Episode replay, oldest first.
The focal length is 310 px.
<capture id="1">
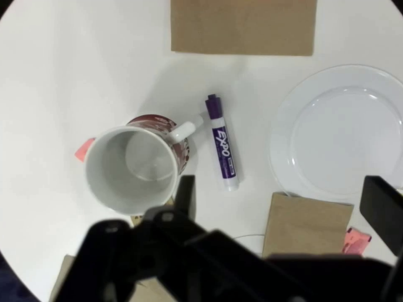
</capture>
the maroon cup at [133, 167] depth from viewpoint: 39.9 cm
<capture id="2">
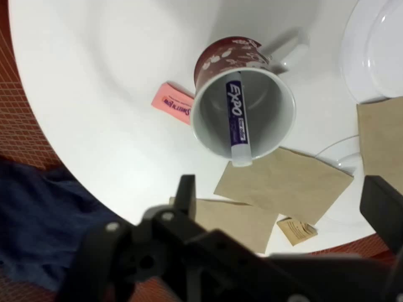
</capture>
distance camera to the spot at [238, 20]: 31.1 cm
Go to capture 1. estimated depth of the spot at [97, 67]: 37.8 cm
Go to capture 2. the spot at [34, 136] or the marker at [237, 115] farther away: The spot at [34, 136]
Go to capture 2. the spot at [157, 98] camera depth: 36.0 cm
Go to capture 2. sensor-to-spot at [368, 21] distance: 31.0 cm
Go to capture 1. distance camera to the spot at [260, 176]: 39.5 cm
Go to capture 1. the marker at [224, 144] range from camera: 37.5 cm
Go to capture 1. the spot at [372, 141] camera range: 37.6 cm
